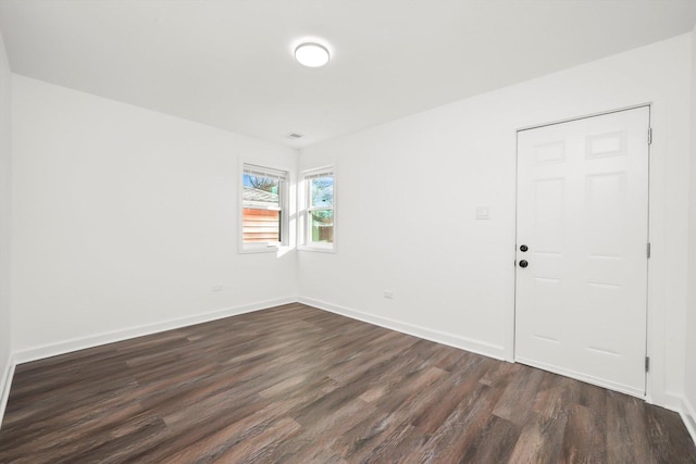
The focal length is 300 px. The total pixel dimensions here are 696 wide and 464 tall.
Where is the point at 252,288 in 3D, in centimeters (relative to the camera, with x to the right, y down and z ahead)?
(-145, 86, 450)

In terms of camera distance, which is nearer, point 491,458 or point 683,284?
point 491,458

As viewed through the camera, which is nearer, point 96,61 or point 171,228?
point 96,61

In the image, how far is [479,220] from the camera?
3041 mm

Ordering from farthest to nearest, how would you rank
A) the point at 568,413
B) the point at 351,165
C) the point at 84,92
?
1. the point at 351,165
2. the point at 84,92
3. the point at 568,413

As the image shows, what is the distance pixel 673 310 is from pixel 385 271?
8.34 feet

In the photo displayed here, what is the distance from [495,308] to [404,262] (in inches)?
44.6

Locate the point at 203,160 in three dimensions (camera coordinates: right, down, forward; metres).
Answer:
(-1.92, -0.96, 3.95)

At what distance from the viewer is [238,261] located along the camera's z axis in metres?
4.34

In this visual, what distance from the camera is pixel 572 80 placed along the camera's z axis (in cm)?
250

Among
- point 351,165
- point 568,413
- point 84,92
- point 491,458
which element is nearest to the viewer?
point 491,458

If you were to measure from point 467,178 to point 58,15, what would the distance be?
3498mm

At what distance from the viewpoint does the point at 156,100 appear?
3.21 m

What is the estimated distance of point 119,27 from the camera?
207cm

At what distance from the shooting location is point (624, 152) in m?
2.29

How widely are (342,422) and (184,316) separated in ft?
9.09

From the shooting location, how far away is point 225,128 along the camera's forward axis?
162 inches

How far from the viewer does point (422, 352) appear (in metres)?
3.03

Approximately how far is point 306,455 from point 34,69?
3.78m

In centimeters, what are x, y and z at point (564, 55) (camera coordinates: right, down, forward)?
(171, -139, 234)

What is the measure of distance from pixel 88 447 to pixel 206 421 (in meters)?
0.60

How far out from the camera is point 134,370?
102 inches

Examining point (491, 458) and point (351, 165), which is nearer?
point (491, 458)
